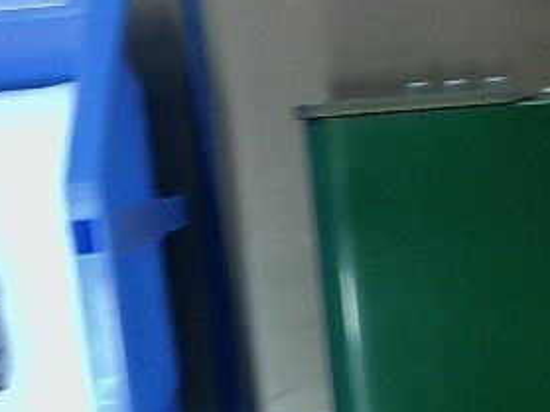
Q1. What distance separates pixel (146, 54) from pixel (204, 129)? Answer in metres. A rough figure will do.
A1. 0.04 m

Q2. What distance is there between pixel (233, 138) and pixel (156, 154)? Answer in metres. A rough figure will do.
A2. 0.04 m

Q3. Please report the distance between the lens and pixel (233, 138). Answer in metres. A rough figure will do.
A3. 0.41 m

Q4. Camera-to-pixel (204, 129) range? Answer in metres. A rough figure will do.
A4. 0.41 m

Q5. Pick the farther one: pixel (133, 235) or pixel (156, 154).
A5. pixel (156, 154)

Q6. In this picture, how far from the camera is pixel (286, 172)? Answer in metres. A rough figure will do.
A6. 0.41 m

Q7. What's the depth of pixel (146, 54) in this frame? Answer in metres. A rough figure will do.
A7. 0.41 m

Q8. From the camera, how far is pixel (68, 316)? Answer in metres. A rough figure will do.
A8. 0.39 m

